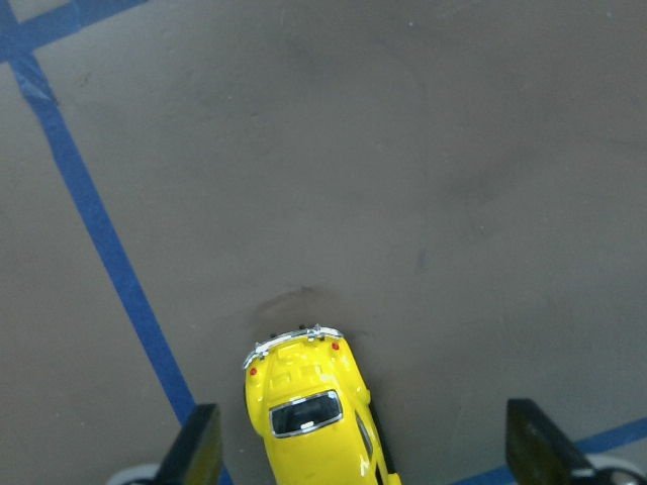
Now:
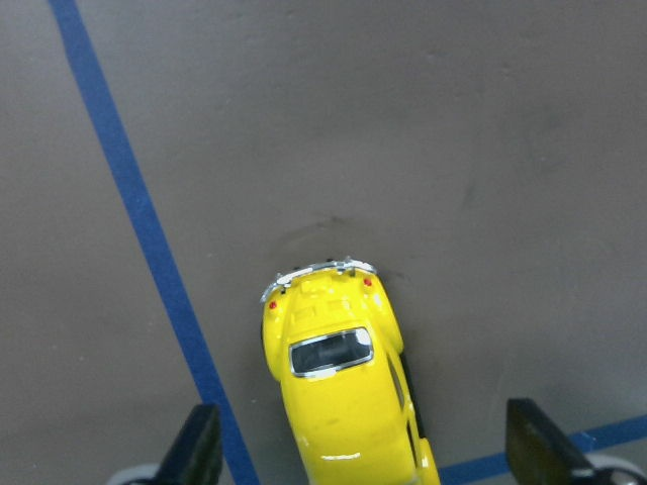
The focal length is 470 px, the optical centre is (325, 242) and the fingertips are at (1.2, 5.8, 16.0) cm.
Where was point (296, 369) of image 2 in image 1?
[276, 431]
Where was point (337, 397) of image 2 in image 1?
[313, 453]
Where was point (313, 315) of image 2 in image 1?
[289, 380]
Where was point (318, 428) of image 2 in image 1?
[298, 482]
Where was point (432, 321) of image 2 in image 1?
[395, 371]
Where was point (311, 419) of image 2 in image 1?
[292, 474]
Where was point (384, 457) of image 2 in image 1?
out of view
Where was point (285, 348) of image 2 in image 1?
[266, 411]
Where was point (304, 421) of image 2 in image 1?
[286, 476]
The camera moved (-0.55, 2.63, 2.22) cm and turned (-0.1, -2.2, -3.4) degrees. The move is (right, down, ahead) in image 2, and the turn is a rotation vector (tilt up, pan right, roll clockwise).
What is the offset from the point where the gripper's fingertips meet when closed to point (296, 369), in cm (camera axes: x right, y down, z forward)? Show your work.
Match in image 1: (276, 431)
Lens distortion: small
Corrected for the turn = (276, 431) rotated by (0.1, 2.2, 3.4) degrees = (283, 427)
Parallax in y = 427 − 369 = 58 px
Pixels from centre = 427 − 242 = 185 px
Depth = (focal length × move down − pixels from centre × move ahead) / parallax = (470 × 2.63 − 185 × 2.22) / 58 = (1236.1 − 410.7) / 58 = 825.4 / 58 = 14.2 cm
Right of the camera = (x − centre x) × depth / focal length = (296 − 325) × 14.2 / 470 = -0.9 cm
Down from the camera = (y − centre y) × depth / focal length = (369 − 242) × 14.2 / 470 = 3.8 cm
Offset = (right, down, depth) − fingertips = (-0.9, 3.8, 14.2) − (1.2, 5.8, 16.0) = (-2.1, -2.0, -1.8) cm
Between the fingers? no
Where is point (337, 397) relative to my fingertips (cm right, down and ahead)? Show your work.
Match in image 1: (313, 453)
Lens distortion: small
Corrected for the turn = (313, 453) rotated by (0.1, 2.2, 3.4) degrees = (319, 451)
Parallax in y = 451 − 397 = 54 px
Pixels from centre = 451 − 242 = 209 px
Depth = (focal length × move down − pixels from centre × move ahead) / parallax = (470 × 2.63 − 209 × 2.22) / 54 = (1236.1 − 463.98) / 54 = 772.12 / 54 = 14.3 cm
Right of the camera = (x − centre x) × depth / focal length = (337 − 325) × 14.3 / 470 = 0.4 cm
Down from the camera = (y − centre y) × depth / focal length = (397 − 242) × 14.3 / 470 = 4.7 cm
Offset = (right, down, depth) − fingertips = (0.4, 4.7, 14.3) − (1.2, 5.8, 16.0) = (-0.8, -1.1, -1.7) cm
Between the fingers? maybe
